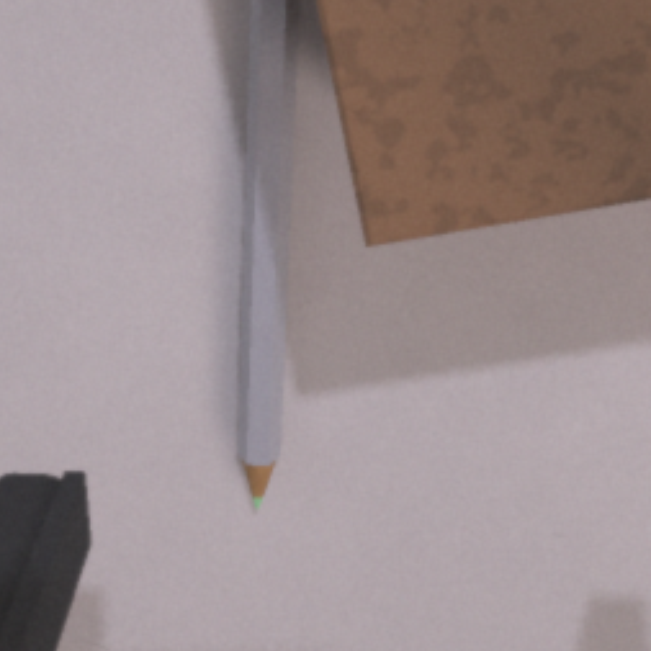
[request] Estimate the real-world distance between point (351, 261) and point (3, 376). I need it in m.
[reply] 0.066
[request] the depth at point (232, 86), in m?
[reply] 0.177
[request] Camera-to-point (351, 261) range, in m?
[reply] 0.189
